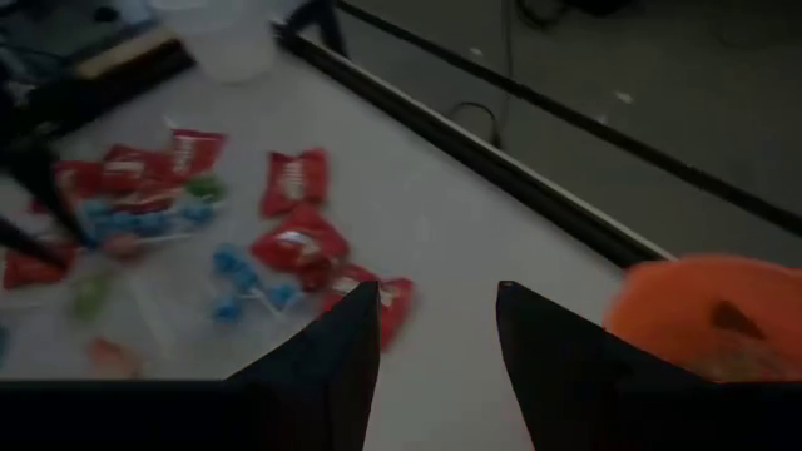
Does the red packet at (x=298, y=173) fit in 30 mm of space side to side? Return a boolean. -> false
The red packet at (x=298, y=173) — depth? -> Maybe 442 mm.
